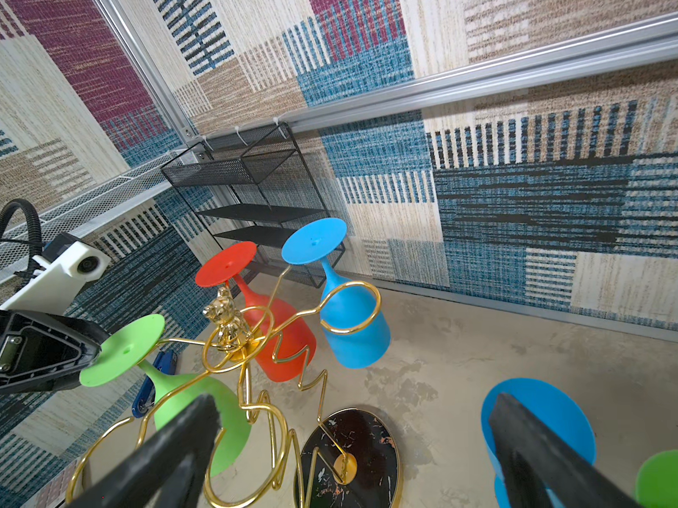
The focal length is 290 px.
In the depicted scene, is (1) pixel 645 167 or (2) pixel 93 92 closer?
(1) pixel 645 167

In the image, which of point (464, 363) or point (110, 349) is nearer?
point (110, 349)

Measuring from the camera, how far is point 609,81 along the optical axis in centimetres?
29.8

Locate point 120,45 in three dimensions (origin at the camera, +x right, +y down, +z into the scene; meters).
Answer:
(-0.496, -0.448, 0.678)

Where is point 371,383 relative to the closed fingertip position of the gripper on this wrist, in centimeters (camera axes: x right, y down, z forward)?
(5.5, 16.4, 41.1)

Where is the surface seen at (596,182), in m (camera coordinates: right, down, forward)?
(0.344, -0.089, 0.360)

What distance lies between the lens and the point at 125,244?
72.3 centimetres

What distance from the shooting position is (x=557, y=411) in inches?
9.90

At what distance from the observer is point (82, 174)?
2.143ft

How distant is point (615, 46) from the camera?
24.4 cm

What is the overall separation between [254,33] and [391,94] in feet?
0.934

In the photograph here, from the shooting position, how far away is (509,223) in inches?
18.13

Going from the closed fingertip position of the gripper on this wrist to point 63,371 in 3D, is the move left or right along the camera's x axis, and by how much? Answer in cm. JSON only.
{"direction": "left", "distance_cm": 25.1}

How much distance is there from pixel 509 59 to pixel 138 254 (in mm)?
840

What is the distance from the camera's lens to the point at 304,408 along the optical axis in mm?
518

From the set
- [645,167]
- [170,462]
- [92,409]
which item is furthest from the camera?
[92,409]

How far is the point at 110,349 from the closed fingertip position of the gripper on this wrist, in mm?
301

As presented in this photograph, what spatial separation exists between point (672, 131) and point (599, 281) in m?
0.221

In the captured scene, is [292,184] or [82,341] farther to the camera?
[292,184]

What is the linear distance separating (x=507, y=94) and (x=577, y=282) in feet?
1.021

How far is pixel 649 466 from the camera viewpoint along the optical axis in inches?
7.66

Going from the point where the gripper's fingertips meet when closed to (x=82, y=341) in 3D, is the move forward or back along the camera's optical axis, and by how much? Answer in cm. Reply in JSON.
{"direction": "forward", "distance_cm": 18.8}

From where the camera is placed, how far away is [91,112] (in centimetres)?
65.3

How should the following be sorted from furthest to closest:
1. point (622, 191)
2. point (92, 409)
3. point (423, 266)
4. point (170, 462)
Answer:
point (92, 409) → point (423, 266) → point (622, 191) → point (170, 462)

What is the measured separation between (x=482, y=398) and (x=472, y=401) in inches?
0.57

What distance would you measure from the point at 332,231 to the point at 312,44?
0.322 m

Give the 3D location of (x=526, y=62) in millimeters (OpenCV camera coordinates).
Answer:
(196, -187, 285)
